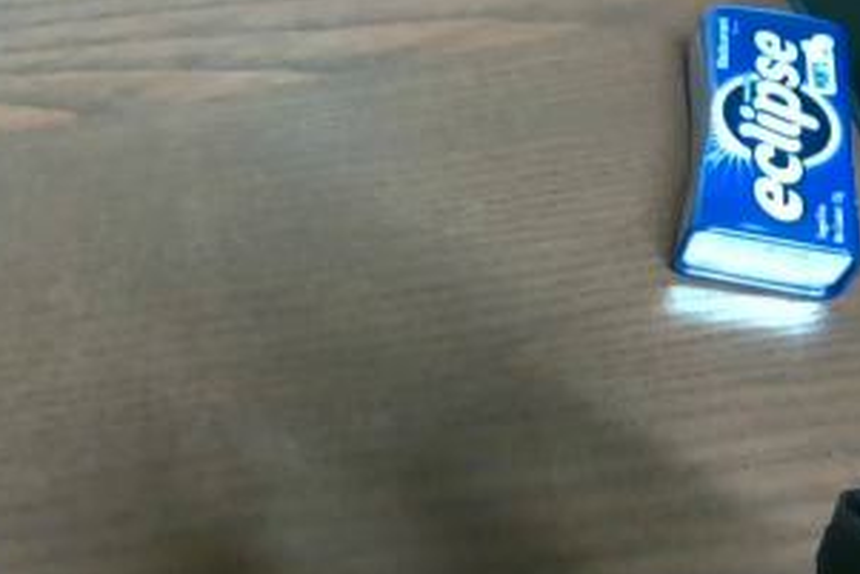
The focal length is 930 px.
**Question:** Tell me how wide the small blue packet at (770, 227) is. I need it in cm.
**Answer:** ~3.7 centimeters

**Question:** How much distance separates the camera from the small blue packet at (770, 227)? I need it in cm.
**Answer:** ~21.0 centimeters

